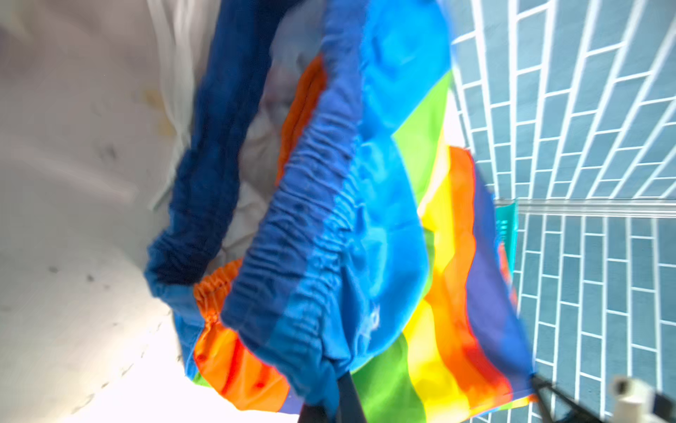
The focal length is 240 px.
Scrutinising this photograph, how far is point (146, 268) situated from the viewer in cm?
10.2

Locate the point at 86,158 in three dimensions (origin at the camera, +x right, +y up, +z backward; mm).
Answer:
(-88, 24, -85)

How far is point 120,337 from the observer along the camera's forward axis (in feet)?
0.32

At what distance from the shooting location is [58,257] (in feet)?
0.27

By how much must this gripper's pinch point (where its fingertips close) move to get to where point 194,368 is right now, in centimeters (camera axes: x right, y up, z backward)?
(-6.7, -1.4, -2.5)

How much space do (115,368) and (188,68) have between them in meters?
0.12

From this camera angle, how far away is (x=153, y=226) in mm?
102

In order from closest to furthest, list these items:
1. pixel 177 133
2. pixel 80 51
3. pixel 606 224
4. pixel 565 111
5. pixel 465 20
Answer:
pixel 80 51, pixel 177 133, pixel 465 20, pixel 565 111, pixel 606 224

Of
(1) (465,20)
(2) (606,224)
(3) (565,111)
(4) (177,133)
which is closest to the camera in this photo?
(4) (177,133)

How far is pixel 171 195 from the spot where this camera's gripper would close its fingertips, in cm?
9.7

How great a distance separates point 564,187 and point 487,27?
0.52m

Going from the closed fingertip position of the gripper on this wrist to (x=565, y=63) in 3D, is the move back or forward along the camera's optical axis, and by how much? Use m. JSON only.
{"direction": "forward", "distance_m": 0.275}

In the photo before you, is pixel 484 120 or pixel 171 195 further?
pixel 484 120

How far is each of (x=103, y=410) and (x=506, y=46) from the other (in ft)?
1.86

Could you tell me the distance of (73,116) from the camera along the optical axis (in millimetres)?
82

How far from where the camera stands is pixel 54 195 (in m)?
0.08

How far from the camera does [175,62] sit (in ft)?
0.34

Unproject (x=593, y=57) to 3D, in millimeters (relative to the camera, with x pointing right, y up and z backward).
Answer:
(391, 238, -352)

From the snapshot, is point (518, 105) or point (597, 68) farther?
point (518, 105)

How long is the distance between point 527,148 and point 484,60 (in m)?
0.26

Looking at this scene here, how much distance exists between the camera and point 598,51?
343 mm

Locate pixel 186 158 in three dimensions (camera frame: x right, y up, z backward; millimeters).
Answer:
(-67, 30, -110)

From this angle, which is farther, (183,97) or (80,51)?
(183,97)

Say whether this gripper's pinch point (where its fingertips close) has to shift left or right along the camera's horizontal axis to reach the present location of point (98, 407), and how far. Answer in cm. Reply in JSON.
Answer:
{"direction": "left", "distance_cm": 9.1}

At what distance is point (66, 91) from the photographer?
80 mm

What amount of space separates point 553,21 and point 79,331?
21.92 inches

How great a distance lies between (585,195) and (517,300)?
32.2 centimetres
